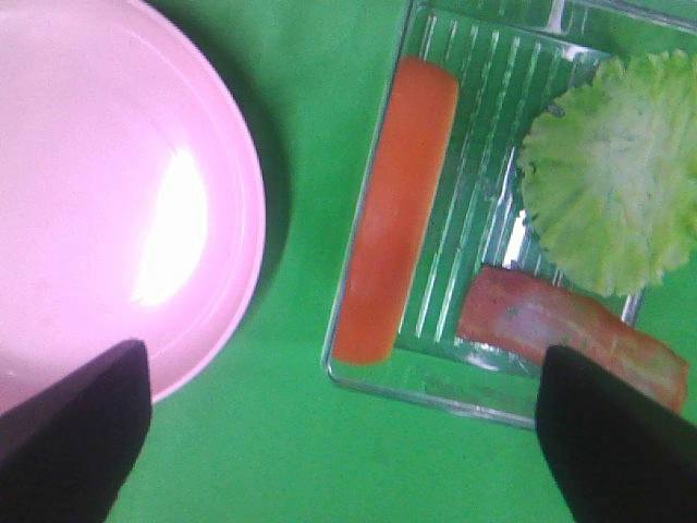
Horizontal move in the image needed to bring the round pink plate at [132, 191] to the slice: right.
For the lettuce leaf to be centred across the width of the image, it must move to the left.
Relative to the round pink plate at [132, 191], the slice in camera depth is closer.
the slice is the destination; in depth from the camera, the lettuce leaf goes closer
